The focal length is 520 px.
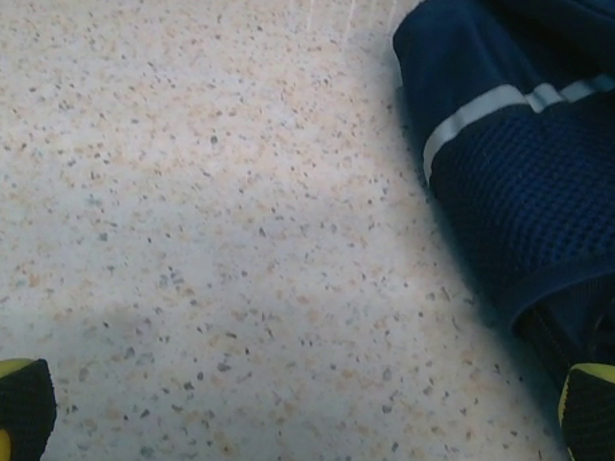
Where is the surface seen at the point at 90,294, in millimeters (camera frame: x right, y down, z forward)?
(-75, 22, 178)

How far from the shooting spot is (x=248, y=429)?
0.158 m

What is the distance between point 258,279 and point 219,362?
1.37 inches

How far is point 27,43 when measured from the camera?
0.265m

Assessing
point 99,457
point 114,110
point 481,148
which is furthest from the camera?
point 114,110

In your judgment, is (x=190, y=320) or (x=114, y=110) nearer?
(x=190, y=320)

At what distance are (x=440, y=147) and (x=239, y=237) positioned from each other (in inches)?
3.38

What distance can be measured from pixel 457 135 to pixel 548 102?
0.112 ft

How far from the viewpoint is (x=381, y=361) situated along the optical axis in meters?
0.178

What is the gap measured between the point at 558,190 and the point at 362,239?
2.94 inches

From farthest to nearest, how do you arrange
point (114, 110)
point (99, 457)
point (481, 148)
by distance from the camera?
point (114, 110)
point (481, 148)
point (99, 457)

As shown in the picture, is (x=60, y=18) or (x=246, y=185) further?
(x=60, y=18)

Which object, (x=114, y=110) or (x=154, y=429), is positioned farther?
(x=114, y=110)

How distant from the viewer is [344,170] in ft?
0.772

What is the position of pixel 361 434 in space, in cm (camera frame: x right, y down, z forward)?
(1.6, 6.2, 16.2)

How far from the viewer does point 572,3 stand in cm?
19.0

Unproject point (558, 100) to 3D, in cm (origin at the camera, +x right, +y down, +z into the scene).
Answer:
(9.2, -4.8, 18.9)

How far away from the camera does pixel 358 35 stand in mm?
315

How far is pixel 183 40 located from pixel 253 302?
0.174 meters

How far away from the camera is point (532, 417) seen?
173 mm

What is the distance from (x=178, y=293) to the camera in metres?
0.184

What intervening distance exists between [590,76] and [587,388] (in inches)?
5.76

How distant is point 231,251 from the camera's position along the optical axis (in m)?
0.198
